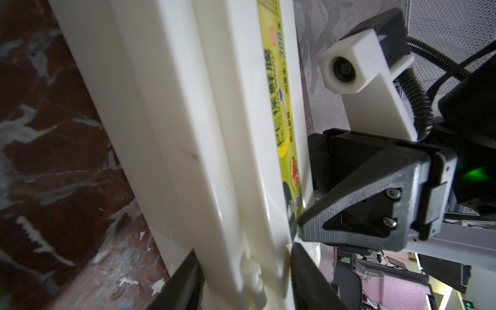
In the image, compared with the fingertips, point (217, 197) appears higher.
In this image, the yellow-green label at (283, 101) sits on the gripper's right.
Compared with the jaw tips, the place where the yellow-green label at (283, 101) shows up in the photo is higher.
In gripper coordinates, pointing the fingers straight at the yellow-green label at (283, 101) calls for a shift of 0.018 m right and 0.070 m up.
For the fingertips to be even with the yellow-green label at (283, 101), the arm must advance 0.027 m.
